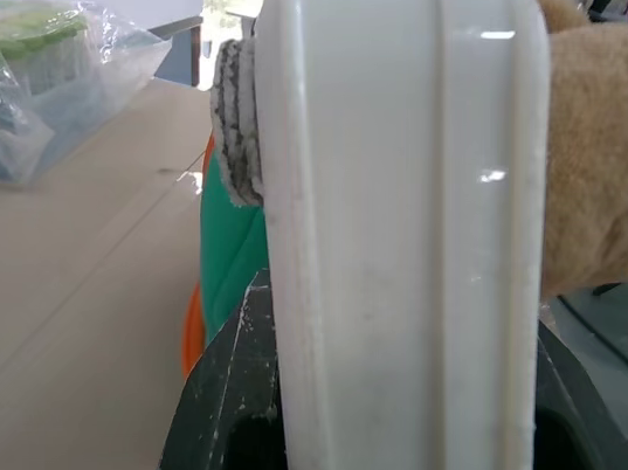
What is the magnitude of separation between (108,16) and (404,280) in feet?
2.139

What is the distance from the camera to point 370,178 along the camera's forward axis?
2.23 inches

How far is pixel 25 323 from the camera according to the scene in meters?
0.318

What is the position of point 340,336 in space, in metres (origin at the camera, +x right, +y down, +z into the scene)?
(0.003, 0.013, 0.057)

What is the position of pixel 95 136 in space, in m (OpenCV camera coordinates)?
(-0.261, -0.118, 0.551)

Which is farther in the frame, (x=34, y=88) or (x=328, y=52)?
(x=34, y=88)

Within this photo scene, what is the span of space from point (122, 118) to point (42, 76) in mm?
136

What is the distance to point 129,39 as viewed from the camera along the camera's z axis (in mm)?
600

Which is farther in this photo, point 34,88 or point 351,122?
point 34,88

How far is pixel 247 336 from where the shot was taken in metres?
0.069

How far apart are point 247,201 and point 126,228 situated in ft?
1.271

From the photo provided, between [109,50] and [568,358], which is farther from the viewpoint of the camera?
[109,50]

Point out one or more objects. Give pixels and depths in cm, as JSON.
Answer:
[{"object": "box", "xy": [405, 253], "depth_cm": 5.7}]

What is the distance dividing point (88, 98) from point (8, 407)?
15.34 inches

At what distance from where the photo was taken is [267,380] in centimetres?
6.4

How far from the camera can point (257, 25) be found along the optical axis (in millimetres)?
61

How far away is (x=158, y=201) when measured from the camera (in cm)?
46.4

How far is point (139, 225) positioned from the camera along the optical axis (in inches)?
16.89
